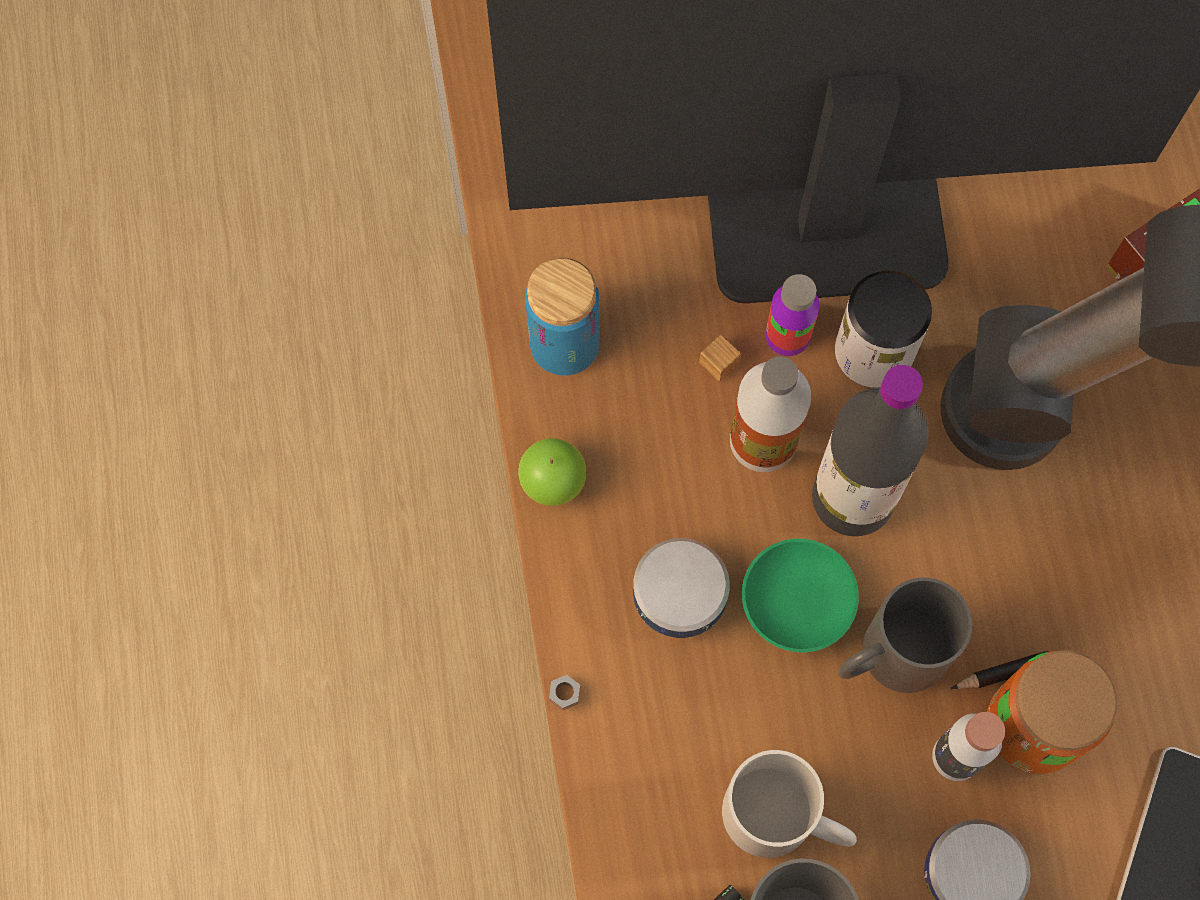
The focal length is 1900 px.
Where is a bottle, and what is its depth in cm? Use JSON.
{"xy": [871, 455], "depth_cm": 152.7}
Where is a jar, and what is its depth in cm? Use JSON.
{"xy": [1054, 711], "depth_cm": 154.3}
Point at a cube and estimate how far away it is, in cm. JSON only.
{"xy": [720, 357], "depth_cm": 174.3}
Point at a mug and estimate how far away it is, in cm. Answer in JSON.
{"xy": [778, 806], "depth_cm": 163.9}
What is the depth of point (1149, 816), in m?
1.632
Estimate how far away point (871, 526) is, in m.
1.692
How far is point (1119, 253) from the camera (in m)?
1.763
